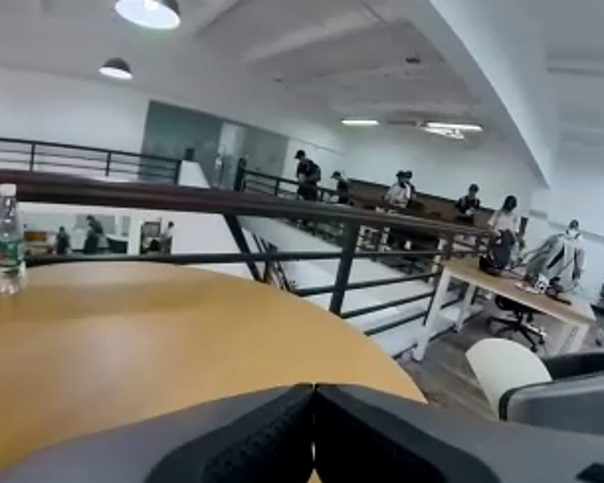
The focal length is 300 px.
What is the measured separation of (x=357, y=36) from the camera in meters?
4.019

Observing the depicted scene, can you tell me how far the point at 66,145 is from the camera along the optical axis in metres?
4.453

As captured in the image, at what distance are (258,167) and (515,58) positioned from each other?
230.70 inches

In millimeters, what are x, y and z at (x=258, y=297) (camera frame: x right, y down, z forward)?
(-118, 153, 798)

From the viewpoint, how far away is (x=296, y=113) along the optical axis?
7202 millimetres

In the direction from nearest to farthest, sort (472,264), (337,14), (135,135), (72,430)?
(72,430) < (472,264) < (337,14) < (135,135)

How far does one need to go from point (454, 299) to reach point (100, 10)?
22.042 feet

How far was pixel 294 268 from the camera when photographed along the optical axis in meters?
5.324

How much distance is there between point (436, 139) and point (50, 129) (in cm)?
762.1

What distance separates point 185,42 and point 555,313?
271.92 inches

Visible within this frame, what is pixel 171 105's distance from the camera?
5536 millimetres

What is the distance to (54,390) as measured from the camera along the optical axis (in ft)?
1.085

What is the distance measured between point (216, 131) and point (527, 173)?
6.624 m

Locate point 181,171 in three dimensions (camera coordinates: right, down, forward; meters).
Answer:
(-2.462, -1.429, 5.785)

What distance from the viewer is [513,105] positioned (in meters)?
2.354

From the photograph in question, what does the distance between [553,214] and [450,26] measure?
5.433m

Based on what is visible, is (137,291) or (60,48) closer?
(137,291)

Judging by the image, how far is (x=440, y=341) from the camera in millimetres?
2362

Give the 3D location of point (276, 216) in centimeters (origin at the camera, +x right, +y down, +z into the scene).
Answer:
(-9.9, -9.5, 113.8)

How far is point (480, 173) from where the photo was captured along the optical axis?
218.18 inches

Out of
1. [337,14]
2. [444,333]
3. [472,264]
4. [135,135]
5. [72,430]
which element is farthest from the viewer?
[135,135]

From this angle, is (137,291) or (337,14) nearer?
(137,291)

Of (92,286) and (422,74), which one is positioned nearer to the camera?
(92,286)
